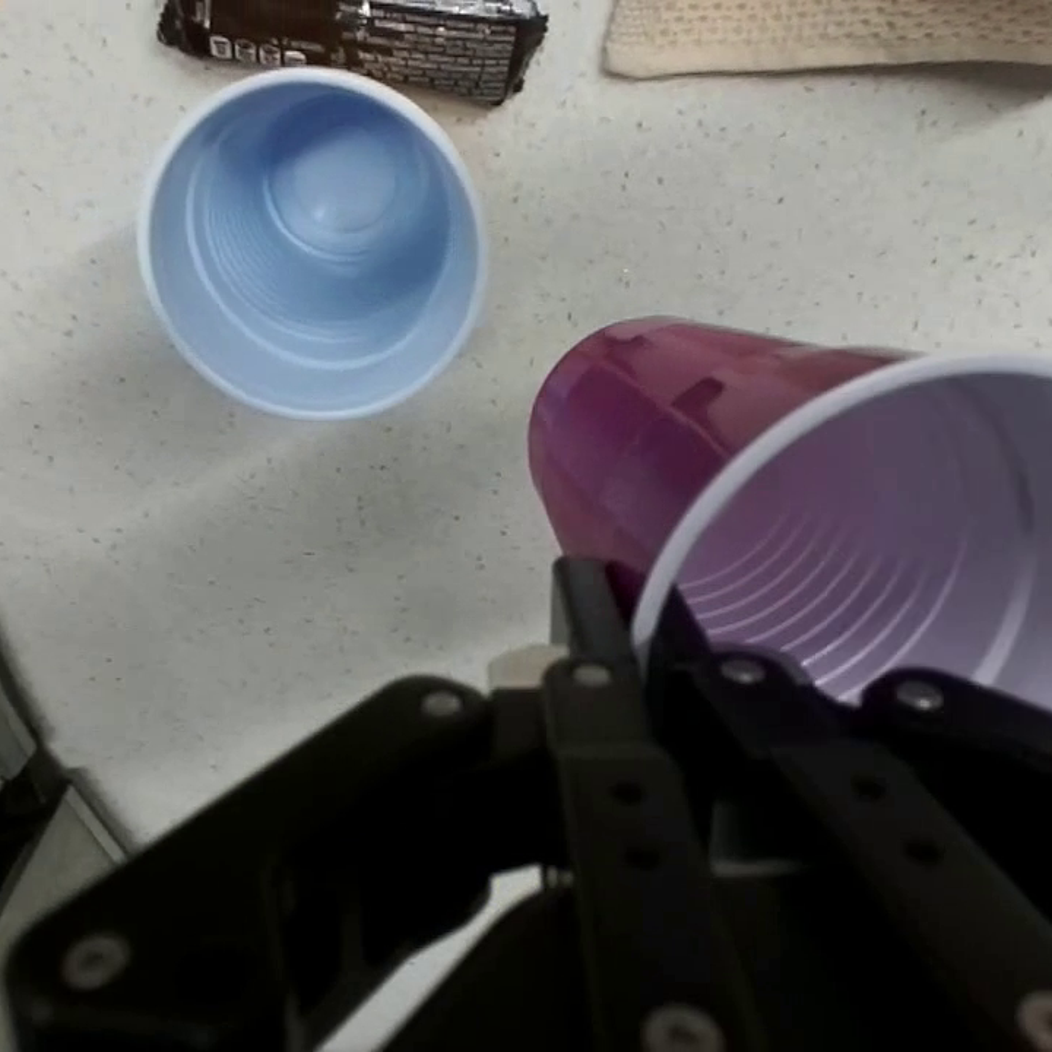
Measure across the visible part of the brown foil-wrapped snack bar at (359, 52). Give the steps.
Physical size ≈ 11.6 cm
Edge pixels: (189, 52), (532, 52)
Size in pixels = 532 - 189 = 343 px
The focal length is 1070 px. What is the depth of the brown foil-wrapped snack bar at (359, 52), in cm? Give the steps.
Distance from the camera = focal length × physical size / size in pixels = 1070 × 11.6 / 343 = 36.2 cm
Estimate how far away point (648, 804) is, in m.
0.096
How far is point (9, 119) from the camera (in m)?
0.384
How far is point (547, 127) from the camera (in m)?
0.383
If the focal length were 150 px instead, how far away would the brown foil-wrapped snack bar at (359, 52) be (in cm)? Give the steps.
Distance from the camera = focal length × physical size / size in pixels = 150 × 11.6 / 343 = 5.1 cm
